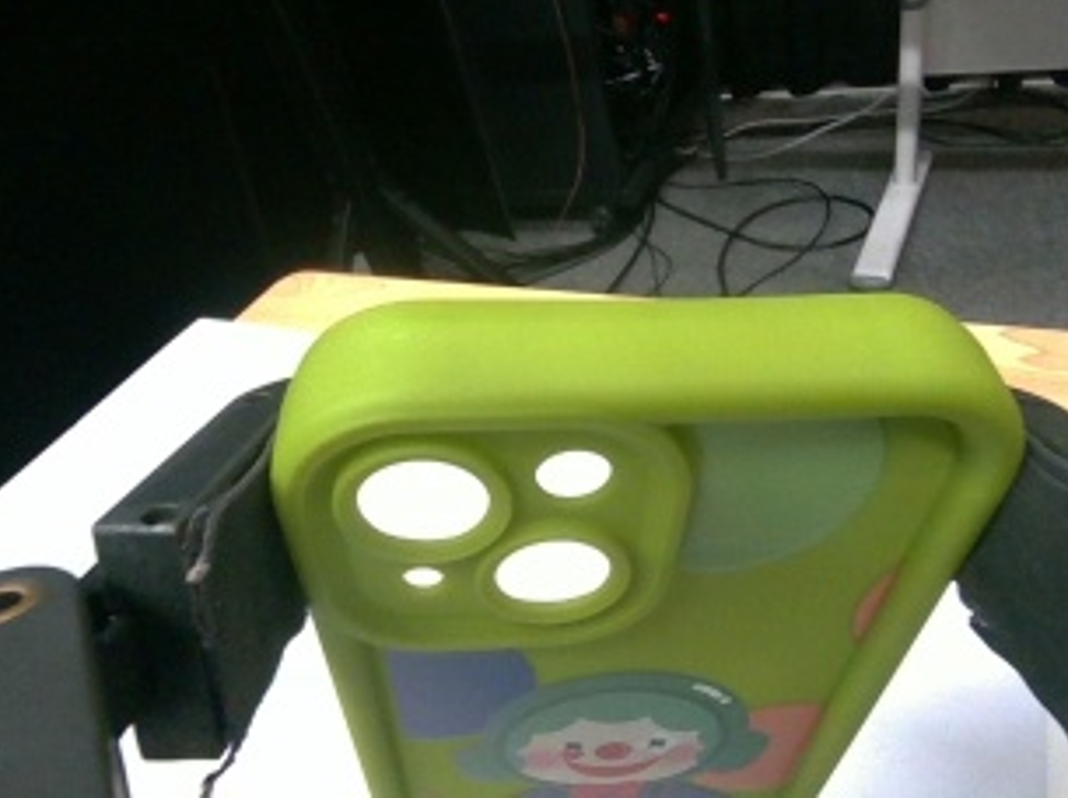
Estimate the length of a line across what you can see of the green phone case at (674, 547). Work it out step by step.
True span ≈ 7.1 cm
Opposite edges: (293, 554), (972, 543)
Span in the image = √((972 - 293)² + (554 - 543)²) = 679 px
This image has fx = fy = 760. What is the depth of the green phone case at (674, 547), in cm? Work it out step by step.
Depth = focal length × true span / span in the image = 760 × 7.1 / 679 = 7.9 cm
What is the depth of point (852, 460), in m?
0.074
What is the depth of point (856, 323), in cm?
7.2
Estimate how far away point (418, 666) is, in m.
0.091
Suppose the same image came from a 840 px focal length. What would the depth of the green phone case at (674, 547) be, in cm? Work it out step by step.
Depth = focal length × true span / span in the image = 840 × 7.1 / 679 = 8.8 cm
